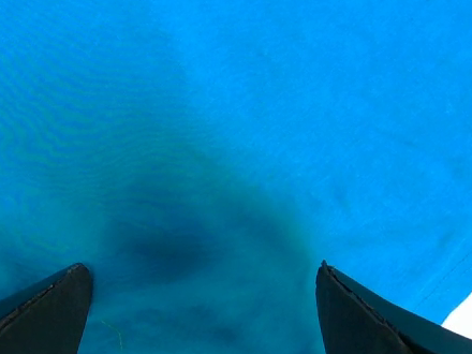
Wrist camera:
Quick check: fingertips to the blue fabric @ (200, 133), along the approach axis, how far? 40 millimetres.
